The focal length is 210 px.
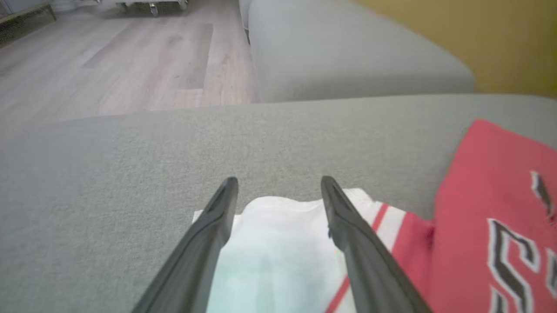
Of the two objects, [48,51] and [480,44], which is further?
[48,51]

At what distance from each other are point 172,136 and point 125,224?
0.114 m

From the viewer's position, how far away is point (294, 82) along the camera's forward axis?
0.499 metres

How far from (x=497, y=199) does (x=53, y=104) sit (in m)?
1.440

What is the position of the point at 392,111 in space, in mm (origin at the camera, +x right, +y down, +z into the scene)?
(165, -79, 305)

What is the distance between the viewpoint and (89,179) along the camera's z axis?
0.646ft

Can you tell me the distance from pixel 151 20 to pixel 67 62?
92.4 centimetres

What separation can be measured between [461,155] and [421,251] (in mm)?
145

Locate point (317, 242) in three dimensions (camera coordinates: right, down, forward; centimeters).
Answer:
(2.8, 5.4, 15.0)

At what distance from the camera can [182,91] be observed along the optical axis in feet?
3.379

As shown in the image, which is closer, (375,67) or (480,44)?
(375,67)

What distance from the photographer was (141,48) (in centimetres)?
137.9

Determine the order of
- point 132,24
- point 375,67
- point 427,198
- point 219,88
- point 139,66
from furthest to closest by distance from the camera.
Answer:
point 132,24 > point 139,66 > point 219,88 > point 375,67 > point 427,198

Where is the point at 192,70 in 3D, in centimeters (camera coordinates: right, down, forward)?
(-48.0, -53.7, 118.1)

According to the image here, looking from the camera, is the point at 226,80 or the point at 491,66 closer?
the point at 491,66

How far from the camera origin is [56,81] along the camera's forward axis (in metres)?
1.042

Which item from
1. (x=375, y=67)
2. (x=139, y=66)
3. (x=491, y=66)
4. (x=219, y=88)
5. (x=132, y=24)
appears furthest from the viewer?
(x=132, y=24)

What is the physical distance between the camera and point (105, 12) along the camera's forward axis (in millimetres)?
1963

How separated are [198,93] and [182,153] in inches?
36.14

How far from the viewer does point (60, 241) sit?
154mm

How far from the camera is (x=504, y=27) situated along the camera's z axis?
1.697 feet

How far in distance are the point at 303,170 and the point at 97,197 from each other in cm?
18.8

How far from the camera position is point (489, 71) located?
569 millimetres
